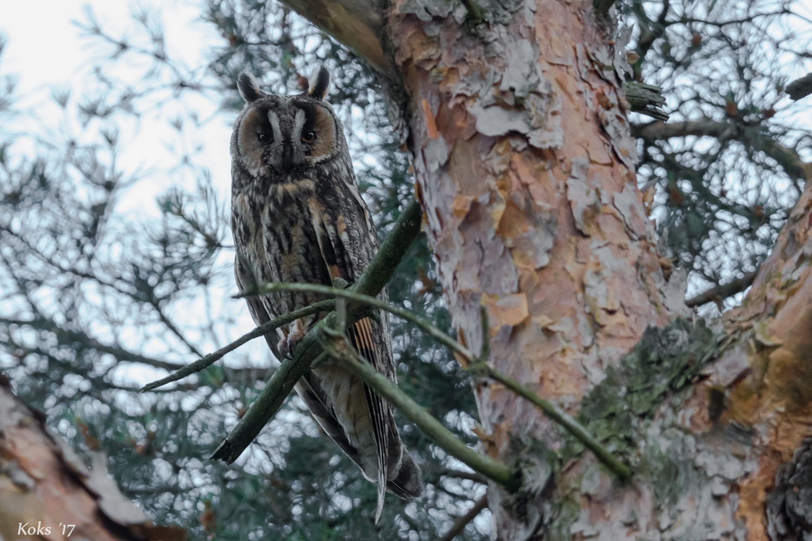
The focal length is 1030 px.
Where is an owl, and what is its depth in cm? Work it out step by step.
Location: (315, 248)
Endpoints: (247, 73), (377, 521)
Size in the image = sqrt((377 - 247)**2 + (521 - 73)**2) = 466 px
Physical size ~ 38.7 cm
Depth = focal length * physical size / size in the image = 1030 * 38.7 / 466 = 85.5 cm
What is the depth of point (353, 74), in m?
0.983
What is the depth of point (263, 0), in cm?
98.2
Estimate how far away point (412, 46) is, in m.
0.602
